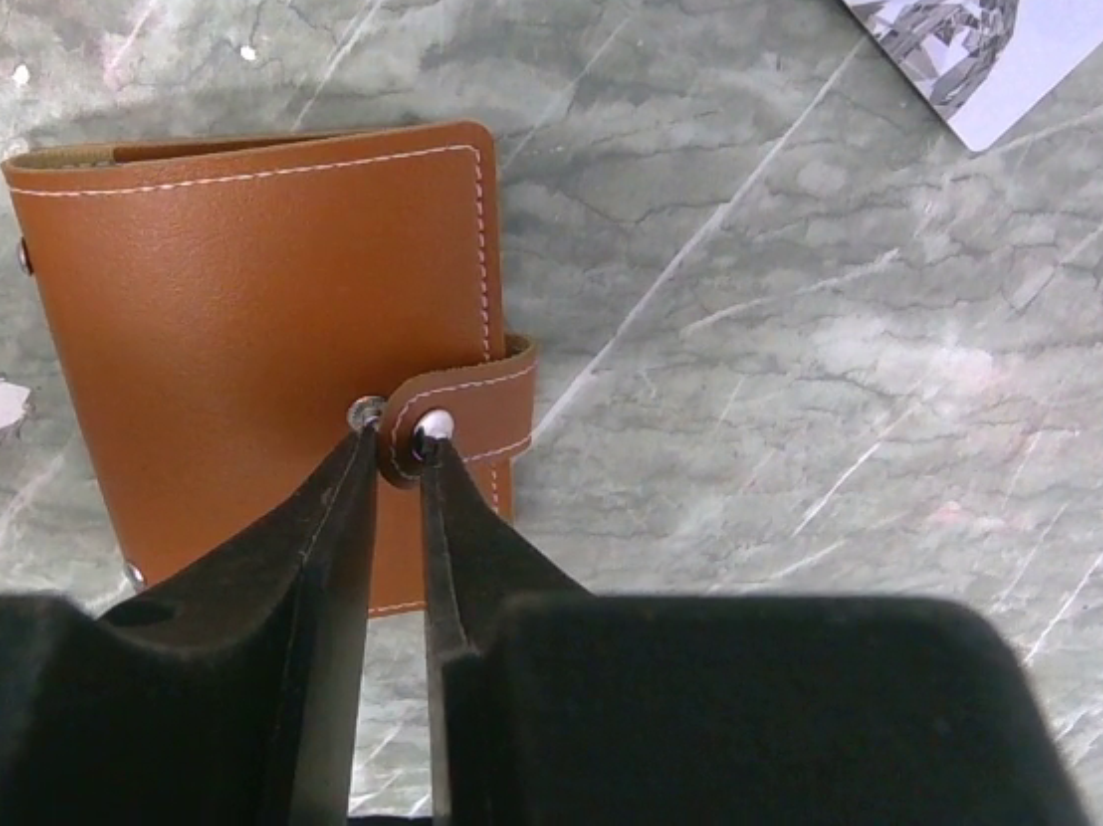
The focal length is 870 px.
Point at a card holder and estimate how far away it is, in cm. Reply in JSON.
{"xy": [261, 267], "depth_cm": 14.0}
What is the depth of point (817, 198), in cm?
16.9
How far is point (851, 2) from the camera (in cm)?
14.5
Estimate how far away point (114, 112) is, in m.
0.144
